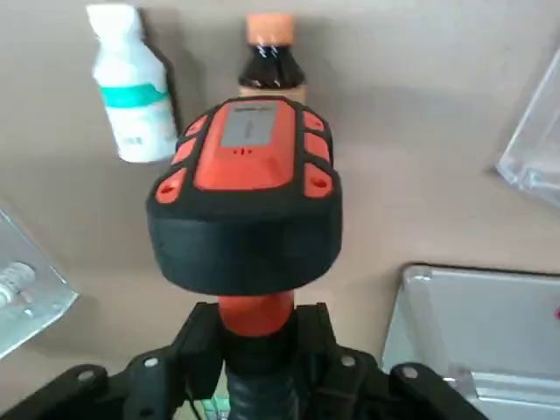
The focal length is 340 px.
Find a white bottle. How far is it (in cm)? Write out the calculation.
Location: (129, 74)
Edge pixels: (100, 86), (165, 75)
Apparent size = sqrt((165 - 100)^2 + (86 - 75)^2) = 66 px
Real size: about 4.2 cm
Distance = focal length * real size / apparent size = 340 * 4.2 / 66 = 21.6 cm
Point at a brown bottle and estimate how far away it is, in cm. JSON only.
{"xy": [273, 72], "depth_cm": 20.4}
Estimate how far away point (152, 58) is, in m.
0.22
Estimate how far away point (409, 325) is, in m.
0.28
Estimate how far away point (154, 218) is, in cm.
8.7
